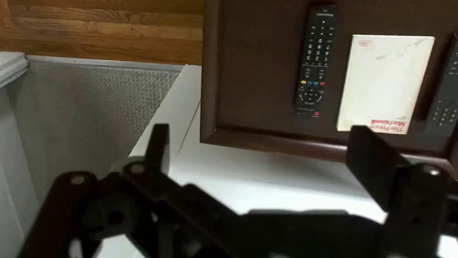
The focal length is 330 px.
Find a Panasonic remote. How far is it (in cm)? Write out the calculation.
Pixel: (314, 61)
Edges: (307, 116), (323, 3)
Size in pixels = √((323 − 307)² + (116 − 3)²) = 114 px
Physical size ≈ 20.8 cm
Depth = focal length × physical size ÷ size in pixels = 330 × 20.8 ÷ 114 = 60.2 cm
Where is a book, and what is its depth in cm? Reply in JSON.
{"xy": [386, 81], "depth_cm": 58.0}
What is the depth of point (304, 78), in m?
0.59
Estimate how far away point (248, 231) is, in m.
0.08
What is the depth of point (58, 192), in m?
0.10
